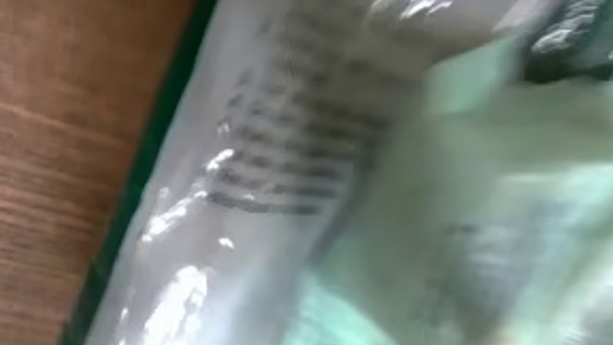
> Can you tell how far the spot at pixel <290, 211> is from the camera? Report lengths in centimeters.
10.9
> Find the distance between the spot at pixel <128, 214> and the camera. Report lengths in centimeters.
11.6
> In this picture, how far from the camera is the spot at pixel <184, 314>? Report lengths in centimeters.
11.2
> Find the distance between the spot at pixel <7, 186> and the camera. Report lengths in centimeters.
10.9
